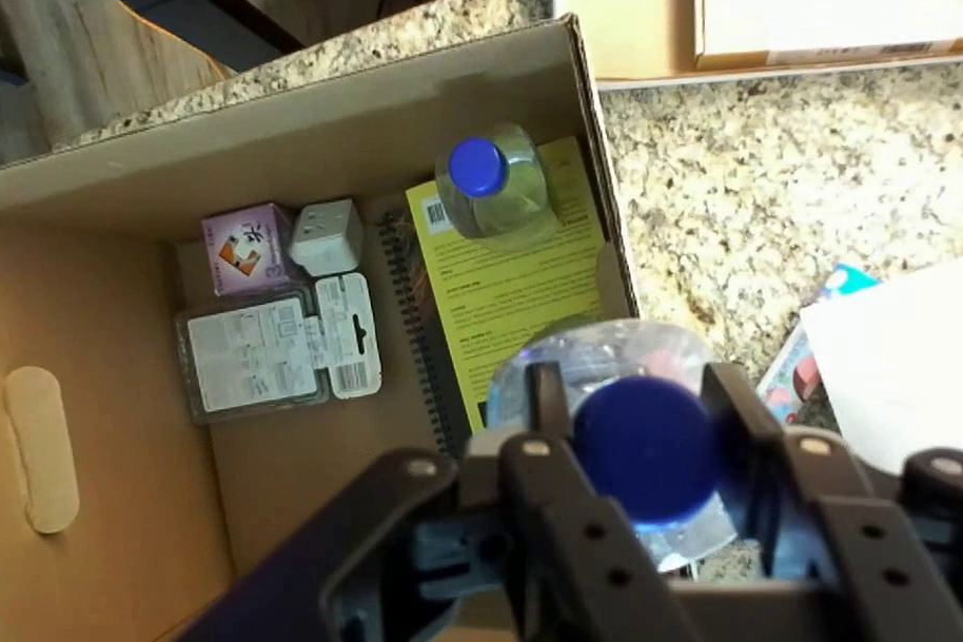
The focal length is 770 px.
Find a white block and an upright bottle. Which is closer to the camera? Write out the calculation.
White block: at (329, 240), depth ≈ 59.3 cm
Upright bottle: at (515, 205), depth ≈ 44.3 cm
Comparison: 44.3 < 59.3
Closer: upright bottle
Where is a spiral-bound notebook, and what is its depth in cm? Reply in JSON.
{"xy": [506, 299], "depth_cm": 59.1}
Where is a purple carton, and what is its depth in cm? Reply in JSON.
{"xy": [246, 250], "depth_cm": 59.5}
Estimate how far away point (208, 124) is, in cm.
41.1
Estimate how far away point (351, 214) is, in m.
0.611
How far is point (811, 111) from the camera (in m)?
0.593
